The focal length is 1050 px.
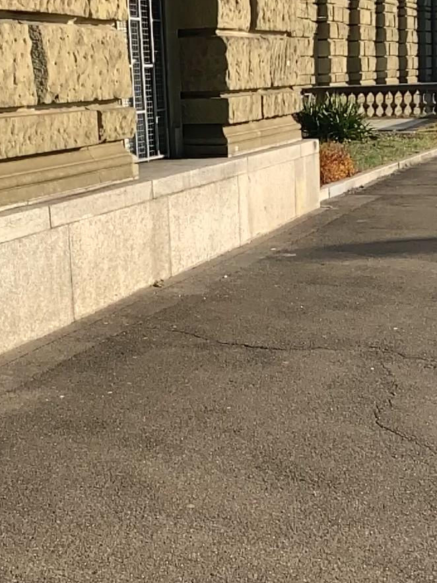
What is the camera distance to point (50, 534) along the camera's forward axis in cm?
341

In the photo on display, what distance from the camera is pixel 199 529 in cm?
345

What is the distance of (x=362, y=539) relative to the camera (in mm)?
3366

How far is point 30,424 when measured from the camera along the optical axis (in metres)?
4.44
